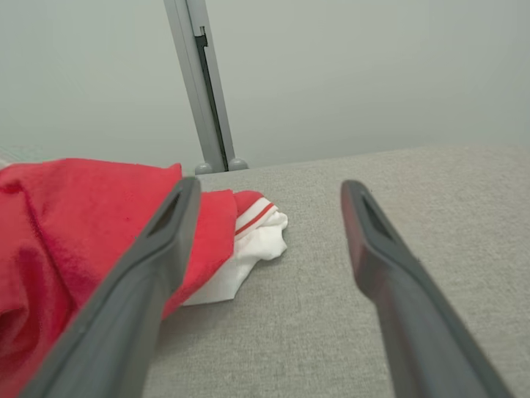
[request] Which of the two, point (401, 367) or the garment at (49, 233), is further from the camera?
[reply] the garment at (49, 233)
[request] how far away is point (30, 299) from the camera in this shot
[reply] 196 millimetres
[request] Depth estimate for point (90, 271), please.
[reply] 204 millimetres
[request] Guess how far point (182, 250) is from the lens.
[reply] 88 millimetres
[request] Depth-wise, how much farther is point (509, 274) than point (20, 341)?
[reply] 35 millimetres
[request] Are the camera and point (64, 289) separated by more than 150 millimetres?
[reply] yes
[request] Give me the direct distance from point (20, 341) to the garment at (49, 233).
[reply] 58 millimetres
